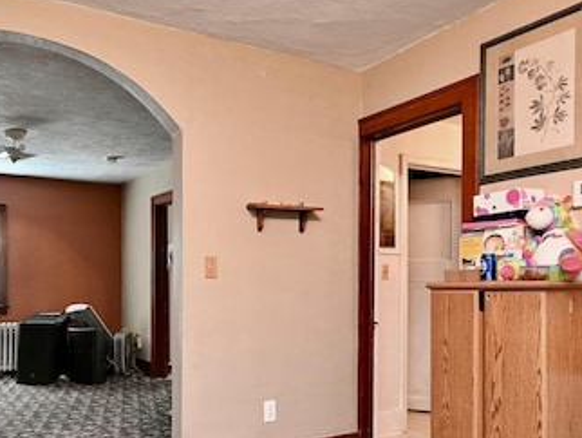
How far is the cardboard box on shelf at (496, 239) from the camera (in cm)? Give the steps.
Edges: (458, 240), (526, 240)
Actual size ≈ 31.0 cm
Size in the image = 526 - 458 = 68 px
Focal length ≈ 580 px
Distance = focal length × actual size / size in the image = 580 × 31.0 / 68 = 264.4 cm
